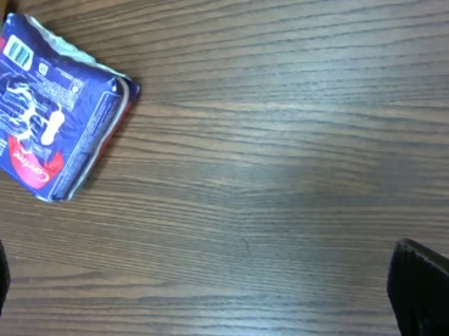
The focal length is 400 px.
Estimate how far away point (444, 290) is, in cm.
7.4
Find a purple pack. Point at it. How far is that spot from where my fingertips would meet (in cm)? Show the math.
Where the fingertips would meet: pixel (195, 260), depth ≈ 9.5 cm
Purple pack: pixel (44, 115), depth ≈ 33.4 cm
Forward = object depth - fingertip depth = 33.4 - 9.5 = 23.9 cm
Right of the fingertips ≈ -12.8 cm
Down from the fingertips ≈ -3.5 cm
Straight-line distance = sqrt(forward^2 + right^2 + down^2) = sqrt(23.9^2 + (-12.8)^2 + (-3.5)^2) = 27.3 cm
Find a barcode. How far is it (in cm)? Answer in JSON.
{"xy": [20, 54], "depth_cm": 34.2}
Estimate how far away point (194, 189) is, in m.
0.356
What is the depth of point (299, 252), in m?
0.329
